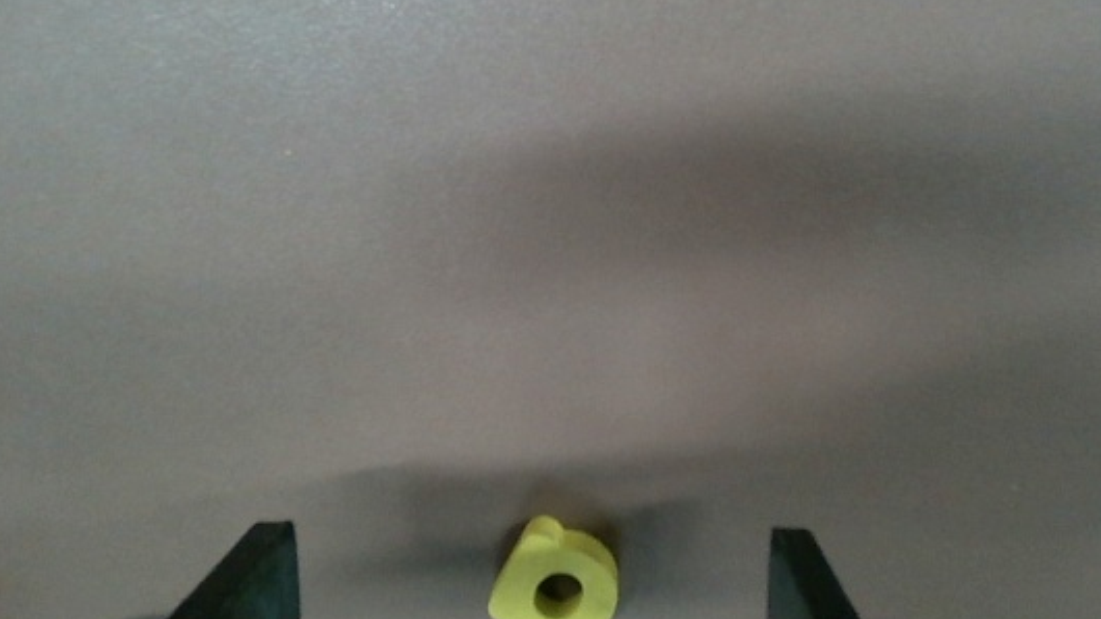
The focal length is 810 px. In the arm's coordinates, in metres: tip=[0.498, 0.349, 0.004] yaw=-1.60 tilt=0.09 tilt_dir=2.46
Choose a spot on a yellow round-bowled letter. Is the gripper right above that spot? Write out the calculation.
Yellow round-bowled letter: pixel (551, 588)
Going straight down, the gripper lands at: (543, 530)
Offset right in the image ≈ 0.001 m
Offset up in the image ≈ -0.018 m
Image right, in the arm's axes = (cos(yaw), sin(yaw)) = (cos(-1.60), sin(-1.60)) = (-0.029, -1.000)
Image up, in the arm's axes = (-sin(yaw), cos(yaw)) = (1.000, -0.029)
Move = offset right × image right + offset up × image up = 0.001 × (-0.029, -1.000) + (-0.018) × (1.000, -0.029) = (-0.018, 0.000) m
New position = tip + move = (0.498, 0.349) + (-0.018, 0.000) = (0.480, 0.349) m
Length of the move = √((-0.018)² + 0.000²) = 0.018 m
Lined up (within 0.02 m)? 0.018 < 0.02, so yes
